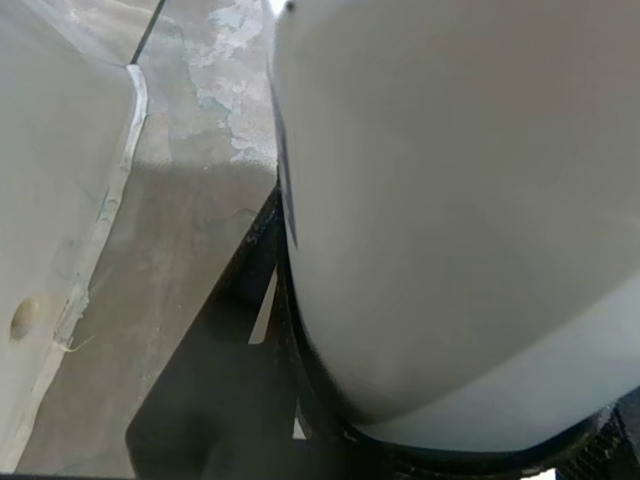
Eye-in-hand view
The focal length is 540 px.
1. Is point (13, 280) or is point (98, 333) the farther one from the camera?
Point (98, 333).
2. Distance between point (163, 198) and point (134, 327) please
I need it in cm.
6.3 centimetres.
3. Depth of point (187, 54) from the viewer, in cm?
29.7 centimetres.
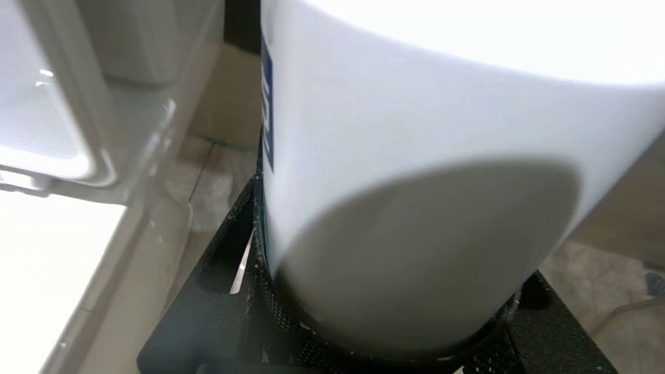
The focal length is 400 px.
4. Is point (100, 222) or is point (153, 136) the farther one from the camera?
Point (153, 136).
5. Distance between point (135, 201) and point (654, 262) please
I need it in cm.
97.8 centimetres.
6. Depth of point (74, 119) from the viewer, in cm?
18.3 centimetres.
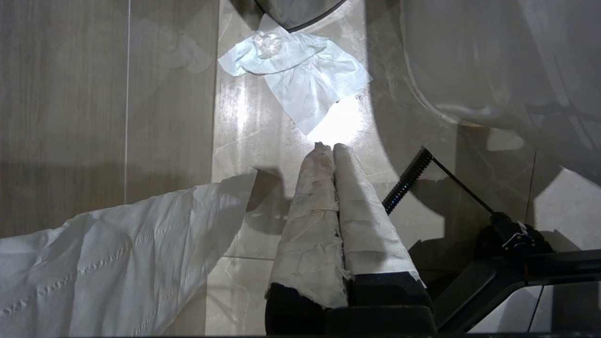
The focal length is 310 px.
7. Is point (190, 271) or is point (100, 218) the farther one from the camera?
Point (190, 271).
8. Distance between point (190, 271) and point (294, 38) please
I need it in cm.
46.2 centimetres.
9. Depth of point (294, 38) from the viewer, in cm?
56.5 centimetres.
